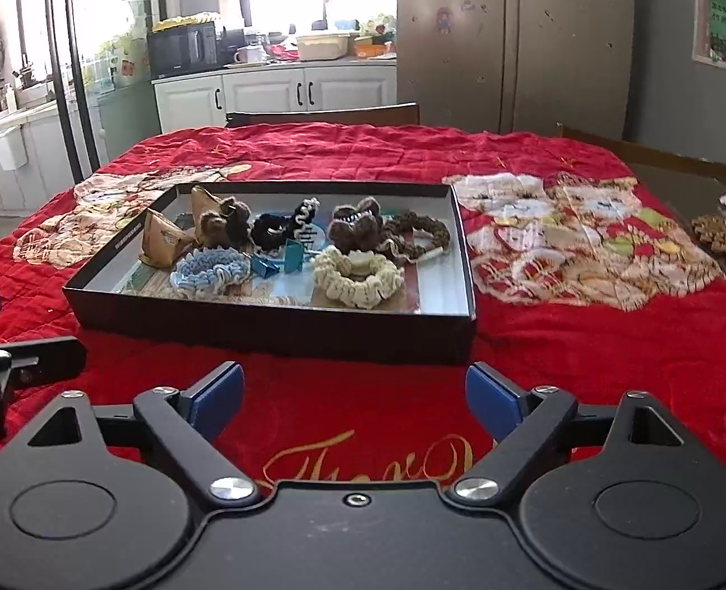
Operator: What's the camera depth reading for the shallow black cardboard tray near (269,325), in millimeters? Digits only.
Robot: 267
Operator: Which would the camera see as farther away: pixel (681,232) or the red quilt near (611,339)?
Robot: pixel (681,232)
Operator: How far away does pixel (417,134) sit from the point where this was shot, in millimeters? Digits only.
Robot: 685
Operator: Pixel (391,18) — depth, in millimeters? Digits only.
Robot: 1723
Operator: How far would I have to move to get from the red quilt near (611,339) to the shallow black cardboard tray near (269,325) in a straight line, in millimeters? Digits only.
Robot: 251
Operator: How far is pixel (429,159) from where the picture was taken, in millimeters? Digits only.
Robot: 598
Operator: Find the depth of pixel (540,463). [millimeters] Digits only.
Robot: 67
